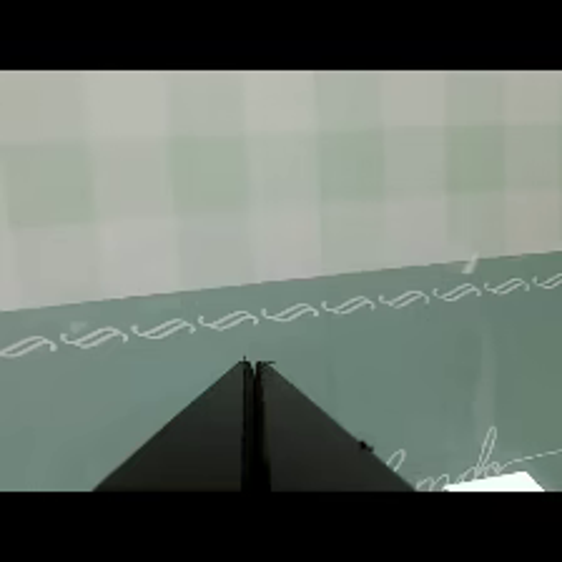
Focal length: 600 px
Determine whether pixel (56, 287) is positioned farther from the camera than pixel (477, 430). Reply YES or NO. NO
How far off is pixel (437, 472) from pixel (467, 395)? Roughly 51 millimetres
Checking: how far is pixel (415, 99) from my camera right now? Roughly 337 millimetres
